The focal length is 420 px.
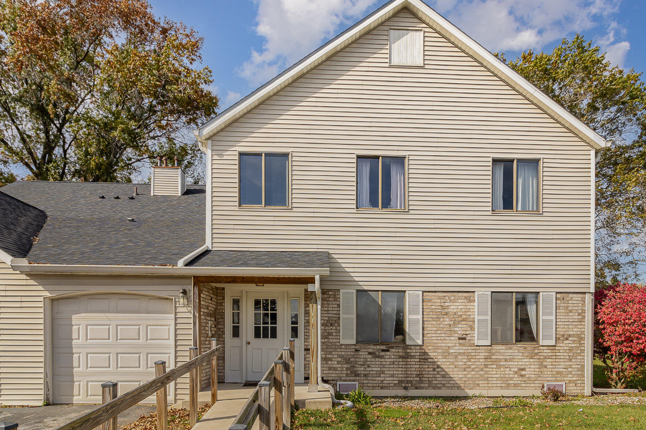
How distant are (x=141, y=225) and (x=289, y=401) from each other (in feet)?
21.8

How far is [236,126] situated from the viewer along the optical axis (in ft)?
33.5

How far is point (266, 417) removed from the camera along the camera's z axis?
438cm

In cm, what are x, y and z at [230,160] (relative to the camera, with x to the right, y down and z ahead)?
(-224, -132, 1016)

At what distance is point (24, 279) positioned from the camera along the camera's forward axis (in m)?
9.18

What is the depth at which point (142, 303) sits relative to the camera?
9376mm

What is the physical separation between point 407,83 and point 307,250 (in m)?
4.84

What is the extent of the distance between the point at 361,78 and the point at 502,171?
4.24m

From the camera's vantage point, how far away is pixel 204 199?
1341 cm

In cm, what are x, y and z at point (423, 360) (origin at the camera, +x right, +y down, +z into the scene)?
(237, 343, 990)

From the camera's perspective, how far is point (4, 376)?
9073mm

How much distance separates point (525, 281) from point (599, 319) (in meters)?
2.51

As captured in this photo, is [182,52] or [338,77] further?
[182,52]

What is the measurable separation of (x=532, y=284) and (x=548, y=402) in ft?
8.64

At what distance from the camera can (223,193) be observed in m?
10.1

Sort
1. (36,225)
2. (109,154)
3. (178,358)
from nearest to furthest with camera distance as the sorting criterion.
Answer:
(178,358)
(36,225)
(109,154)

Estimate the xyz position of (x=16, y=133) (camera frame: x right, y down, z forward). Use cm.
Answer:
(-1677, -448, 2334)

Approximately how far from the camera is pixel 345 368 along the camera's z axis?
9.84 metres

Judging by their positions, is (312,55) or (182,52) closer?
(312,55)

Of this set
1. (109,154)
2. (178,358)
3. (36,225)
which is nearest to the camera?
(178,358)

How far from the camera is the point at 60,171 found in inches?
897

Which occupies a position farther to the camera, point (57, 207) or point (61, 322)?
point (57, 207)

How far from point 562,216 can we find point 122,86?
2104 cm
